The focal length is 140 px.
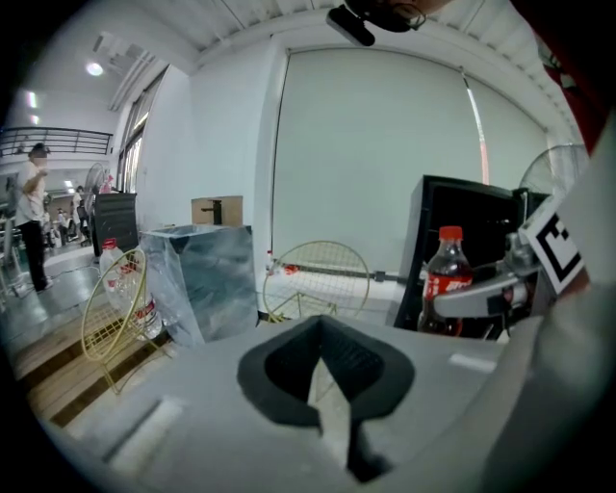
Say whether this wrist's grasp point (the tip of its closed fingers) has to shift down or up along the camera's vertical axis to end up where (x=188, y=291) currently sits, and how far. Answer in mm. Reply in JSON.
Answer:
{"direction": "down", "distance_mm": 133}

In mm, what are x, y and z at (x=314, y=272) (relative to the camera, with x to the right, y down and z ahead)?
(-4, 232, 1142)

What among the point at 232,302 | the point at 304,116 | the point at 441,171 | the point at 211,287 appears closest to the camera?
the point at 211,287

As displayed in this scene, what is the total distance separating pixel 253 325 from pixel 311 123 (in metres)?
1.563

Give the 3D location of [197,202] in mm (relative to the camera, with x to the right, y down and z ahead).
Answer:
(-946, -335, 964)

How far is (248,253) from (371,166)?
994 millimetres

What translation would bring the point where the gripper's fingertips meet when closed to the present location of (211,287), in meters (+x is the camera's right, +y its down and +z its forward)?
(-0.475, 0.143, 0.450)

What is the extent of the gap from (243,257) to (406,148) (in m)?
1.299

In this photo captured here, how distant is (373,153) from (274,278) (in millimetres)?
1140

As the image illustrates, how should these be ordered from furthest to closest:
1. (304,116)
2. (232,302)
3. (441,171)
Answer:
1. (304,116)
2. (441,171)
3. (232,302)

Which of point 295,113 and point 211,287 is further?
point 295,113

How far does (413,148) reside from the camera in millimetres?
805

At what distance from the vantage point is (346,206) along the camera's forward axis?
99.2 cm

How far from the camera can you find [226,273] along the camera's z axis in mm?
655

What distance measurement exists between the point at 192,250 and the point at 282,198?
75.9 centimetres

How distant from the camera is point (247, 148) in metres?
0.834

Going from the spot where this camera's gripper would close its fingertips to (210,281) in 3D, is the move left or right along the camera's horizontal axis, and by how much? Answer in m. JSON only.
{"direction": "left", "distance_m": 0.473}

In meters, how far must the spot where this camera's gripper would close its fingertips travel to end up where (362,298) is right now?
0.857

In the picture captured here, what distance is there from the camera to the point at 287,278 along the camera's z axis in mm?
1043

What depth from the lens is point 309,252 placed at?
3.677 feet

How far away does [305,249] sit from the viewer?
1122 mm

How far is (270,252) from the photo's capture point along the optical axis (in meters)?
1.049

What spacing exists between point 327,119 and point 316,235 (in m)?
0.887

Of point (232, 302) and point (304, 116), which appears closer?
point (232, 302)

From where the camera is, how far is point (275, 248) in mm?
1179

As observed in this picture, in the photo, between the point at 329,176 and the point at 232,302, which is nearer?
the point at 232,302

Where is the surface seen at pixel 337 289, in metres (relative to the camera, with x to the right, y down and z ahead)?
(0.152, 0.306, 0.943)
